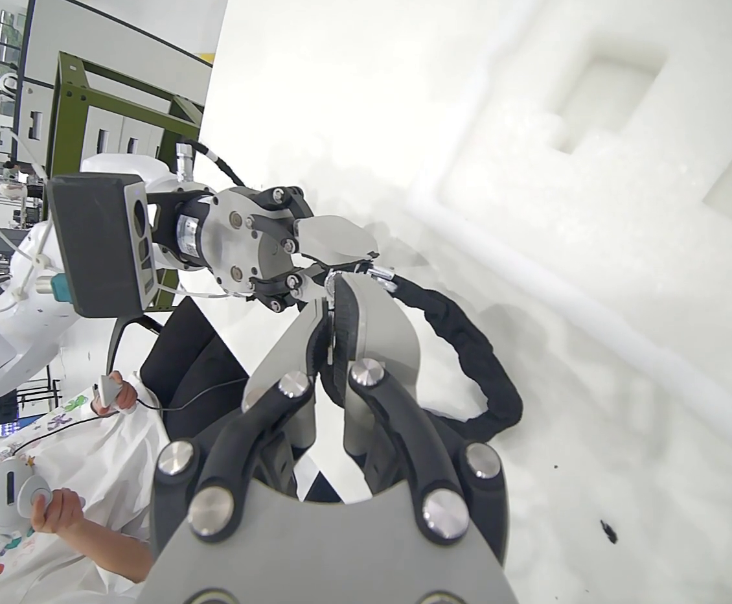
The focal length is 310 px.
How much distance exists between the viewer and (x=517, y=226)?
18.2cm

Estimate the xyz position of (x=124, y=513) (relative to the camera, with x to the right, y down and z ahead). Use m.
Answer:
(-0.556, 0.489, 0.638)

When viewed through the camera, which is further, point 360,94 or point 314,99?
point 314,99

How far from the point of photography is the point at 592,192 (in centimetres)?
16.1

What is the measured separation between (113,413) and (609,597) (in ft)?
3.028

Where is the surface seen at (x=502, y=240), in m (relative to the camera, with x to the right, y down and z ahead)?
(0.079, -0.036, 0.186)

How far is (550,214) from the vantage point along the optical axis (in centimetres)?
17.3

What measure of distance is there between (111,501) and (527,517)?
33.12 inches

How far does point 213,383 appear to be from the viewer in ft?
2.055

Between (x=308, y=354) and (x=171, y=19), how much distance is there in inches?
133.30

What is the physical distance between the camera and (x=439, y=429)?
82 mm

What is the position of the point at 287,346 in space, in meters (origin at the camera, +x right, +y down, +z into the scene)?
(-0.027, 0.015, 0.102)

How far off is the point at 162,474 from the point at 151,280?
131mm

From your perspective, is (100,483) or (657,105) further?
(100,483)

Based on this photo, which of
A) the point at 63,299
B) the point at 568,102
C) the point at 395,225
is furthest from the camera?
the point at 395,225

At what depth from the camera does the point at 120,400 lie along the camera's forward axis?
0.659 metres

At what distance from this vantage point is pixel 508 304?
0.223 metres

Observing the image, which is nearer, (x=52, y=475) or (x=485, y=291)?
(x=485, y=291)

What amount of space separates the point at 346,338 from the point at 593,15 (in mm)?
209

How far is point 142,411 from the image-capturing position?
0.694m

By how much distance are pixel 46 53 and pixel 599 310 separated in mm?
1961

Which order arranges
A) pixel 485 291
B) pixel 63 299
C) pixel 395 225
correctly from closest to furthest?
1. pixel 63 299
2. pixel 485 291
3. pixel 395 225

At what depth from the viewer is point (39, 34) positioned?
990 mm
